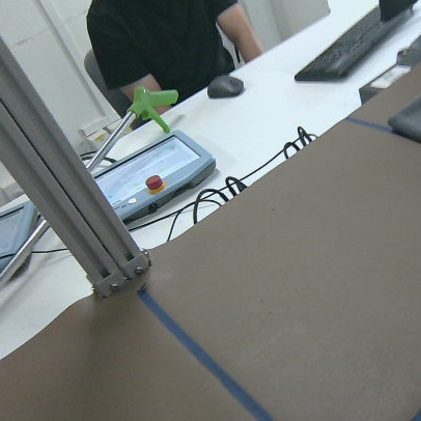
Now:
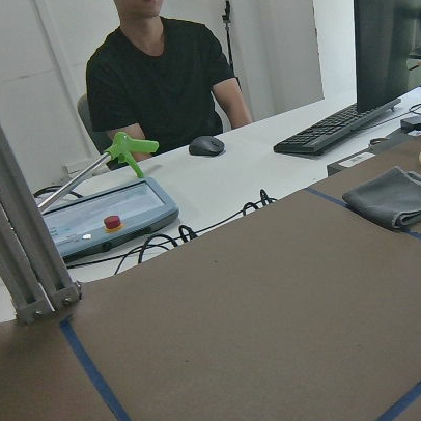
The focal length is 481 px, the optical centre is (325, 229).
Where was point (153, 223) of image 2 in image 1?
[194, 177]
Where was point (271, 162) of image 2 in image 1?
[296, 93]
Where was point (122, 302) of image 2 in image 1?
[191, 263]
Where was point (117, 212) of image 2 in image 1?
[155, 171]
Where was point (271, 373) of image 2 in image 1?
[355, 315]
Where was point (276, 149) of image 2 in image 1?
[298, 79]
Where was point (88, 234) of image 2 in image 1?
[133, 198]
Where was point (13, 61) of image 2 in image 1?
[9, 27]
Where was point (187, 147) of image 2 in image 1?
[205, 91]
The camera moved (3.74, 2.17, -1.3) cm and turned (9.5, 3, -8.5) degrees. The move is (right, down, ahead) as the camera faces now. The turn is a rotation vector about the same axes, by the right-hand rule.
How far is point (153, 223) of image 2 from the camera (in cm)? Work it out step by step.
Same point in image 1: (194, 177)
Lens distortion: small
Without the rotation = (194, 177) rotated by (-9.5, -3, 8.5) degrees = (171, 236)
Parallax in x = 171 − 153 = 18 px
Pixels from centre = 171 − 325 = -154 px
Depth = (focal length × move right − pixels from centre × move ahead) ÷ parallax = (481 × 3.74 − (-154) × (-1.3)) ÷ 18 = (1798.94 − 200.2) ÷ 18 = 1598.74 ÷ 18 = 88.8 cm
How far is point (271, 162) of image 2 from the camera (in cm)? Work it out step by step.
Same point in image 1: (296, 93)
Lens distortion: small
Without the rotation = (296, 93) rotated by (-9.5, -3, 8.5) degrees = (286, 171)
Parallax in x = 286 − 271 = 15 px
Pixels from centre = 286 − 325 = -39 px
Depth = (focal length × move right − pixels from centre × move ahead) ÷ parallax = (481 × 3.74 − (-39) × (-1.3)) ÷ 15 = (1798.94 − 50.7) ÷ 15 = 1748.24 ÷ 15 = 116.5 cm
